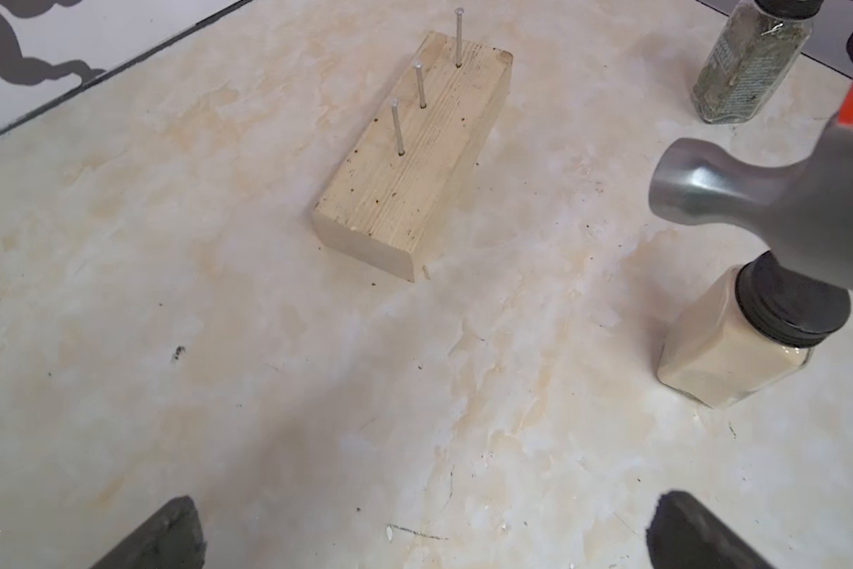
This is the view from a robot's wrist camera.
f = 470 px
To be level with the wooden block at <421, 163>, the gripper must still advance 27.6 cm.
